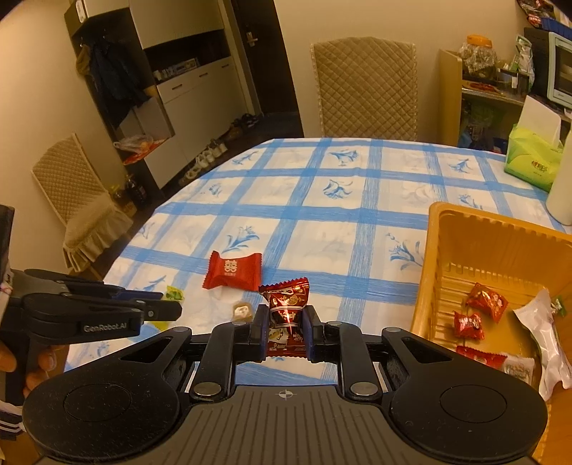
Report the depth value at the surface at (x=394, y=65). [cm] 81.7
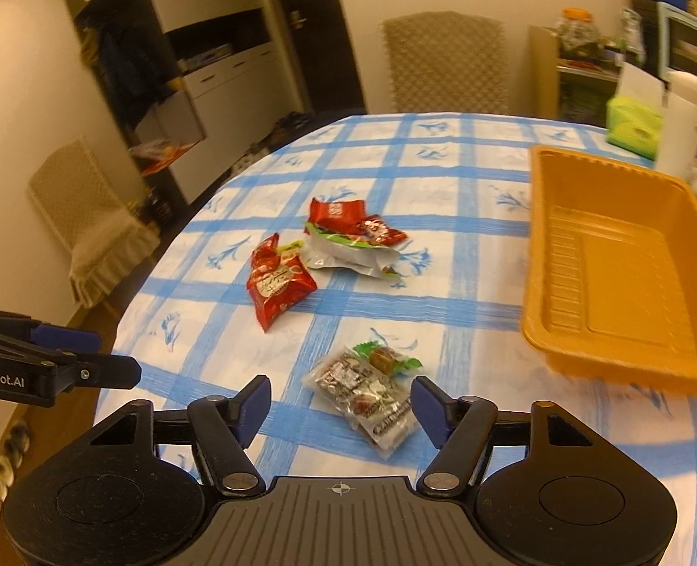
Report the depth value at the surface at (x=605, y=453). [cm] 5.4
